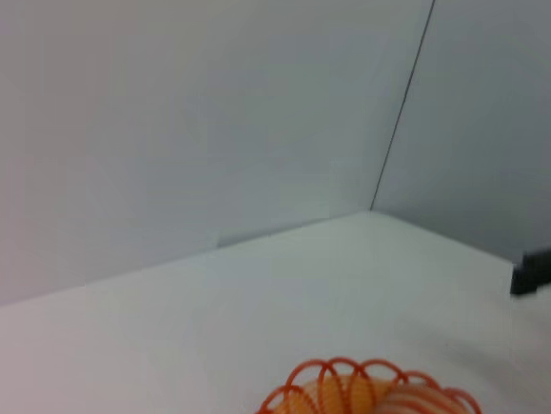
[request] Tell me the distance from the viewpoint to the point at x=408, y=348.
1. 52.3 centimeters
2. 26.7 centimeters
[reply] 1.
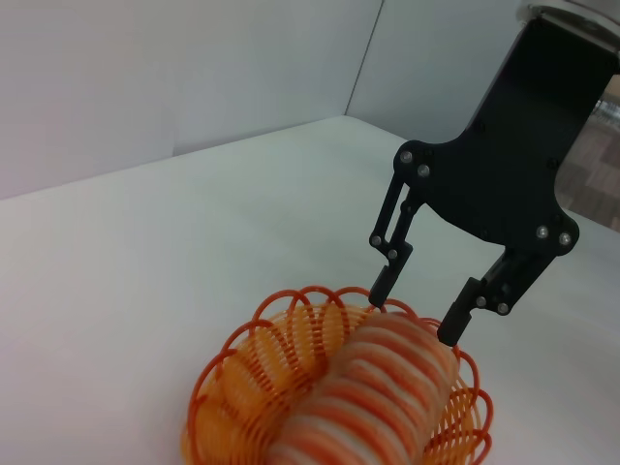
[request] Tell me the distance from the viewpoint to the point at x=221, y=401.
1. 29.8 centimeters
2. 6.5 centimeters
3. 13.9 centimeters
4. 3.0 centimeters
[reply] 1.
